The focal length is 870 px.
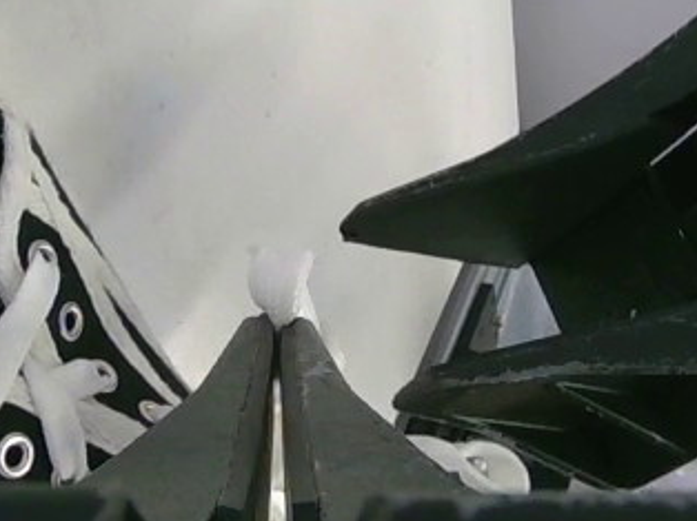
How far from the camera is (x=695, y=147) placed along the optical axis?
0.262 metres

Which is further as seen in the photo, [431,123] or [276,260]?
[431,123]

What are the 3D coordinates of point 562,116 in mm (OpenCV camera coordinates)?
(59, -40, 245)

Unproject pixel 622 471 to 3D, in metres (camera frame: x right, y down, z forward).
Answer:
(0.074, 0.057, 0.244)

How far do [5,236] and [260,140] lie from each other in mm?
197

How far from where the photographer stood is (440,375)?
210 mm

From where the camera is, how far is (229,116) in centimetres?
33.4

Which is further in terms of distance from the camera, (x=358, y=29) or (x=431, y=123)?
(x=431, y=123)

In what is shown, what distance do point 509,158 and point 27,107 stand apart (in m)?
0.133

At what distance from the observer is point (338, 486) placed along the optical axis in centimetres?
7.9

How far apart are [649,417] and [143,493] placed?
0.602ft

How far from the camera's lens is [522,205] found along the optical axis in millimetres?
255

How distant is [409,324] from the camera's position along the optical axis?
0.570 m

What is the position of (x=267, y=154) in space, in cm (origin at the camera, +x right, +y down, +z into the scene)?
(-3.5, -4.5, 36.6)

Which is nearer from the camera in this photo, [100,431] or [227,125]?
[100,431]

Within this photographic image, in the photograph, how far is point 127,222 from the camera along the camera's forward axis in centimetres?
28.1

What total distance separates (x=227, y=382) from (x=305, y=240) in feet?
0.978

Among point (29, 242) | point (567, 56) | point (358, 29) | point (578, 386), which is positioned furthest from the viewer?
point (567, 56)

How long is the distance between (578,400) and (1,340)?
0.459ft

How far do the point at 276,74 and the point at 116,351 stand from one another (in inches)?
7.65

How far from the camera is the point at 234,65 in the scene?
0.333 m

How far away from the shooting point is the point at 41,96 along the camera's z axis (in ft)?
0.777

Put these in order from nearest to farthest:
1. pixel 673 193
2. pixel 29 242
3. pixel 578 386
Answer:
pixel 29 242 < pixel 578 386 < pixel 673 193
